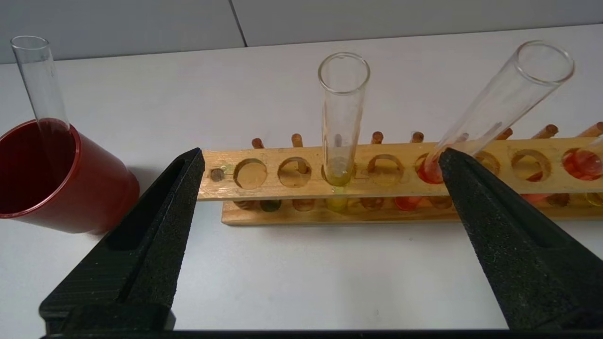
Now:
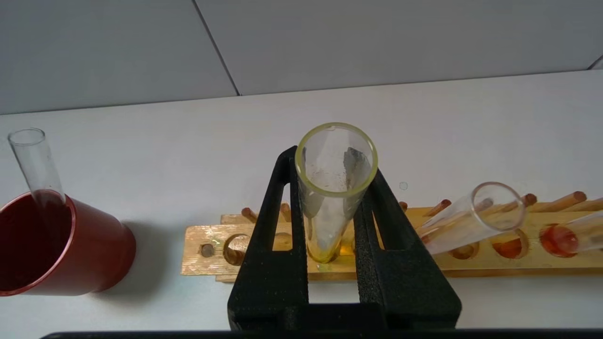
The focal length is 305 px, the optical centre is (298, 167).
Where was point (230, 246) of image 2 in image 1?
[240, 170]
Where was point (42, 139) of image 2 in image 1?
[44, 48]
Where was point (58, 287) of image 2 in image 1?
[57, 219]
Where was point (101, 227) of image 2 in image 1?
[104, 161]
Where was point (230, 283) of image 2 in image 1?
[236, 226]
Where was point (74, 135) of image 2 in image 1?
[72, 88]
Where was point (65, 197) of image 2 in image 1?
[69, 126]
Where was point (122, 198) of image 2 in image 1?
[123, 148]
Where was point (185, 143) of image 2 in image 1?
[189, 94]
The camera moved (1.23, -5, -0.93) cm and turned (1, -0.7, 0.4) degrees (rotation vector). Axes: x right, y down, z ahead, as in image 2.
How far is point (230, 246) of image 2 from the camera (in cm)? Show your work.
Match in image 1: (240, 170)
Lens distortion: small
With the camera's turn undone = (240, 170) rotated by (-1, 0.7, -0.4) degrees = (244, 176)
Disparity in y = 176 - 246 = -70 px
Pixels from centre = 176 - 167 = 9 px
Depth = (focal length × move down - pixels from centre × move ahead) / disparity = (305 × (-5) - 9 × (-0.93)) / (-70) = (-1525 - (-8.37)) / (-70) = -1516.63 / (-70) = 21.7 cm
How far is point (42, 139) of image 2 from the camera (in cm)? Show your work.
Match in image 1: (44, 48)
Lens distortion: small
With the camera's turn undone = (44, 48) rotated by (-1, 0.7, -0.4) degrees = (51, 57)
Disparity in y = 57 - 139 = -82 px
Pixels from centre = 57 - 167 = -110 px
Depth = (focal length × move down - pixels from centre × move ahead) / disparity = (305 × (-5) - (-110) × (-0.93)) / (-82) = (-1525 - 102.3) / (-82) = -1627.3 / (-82) = 19.8 cm
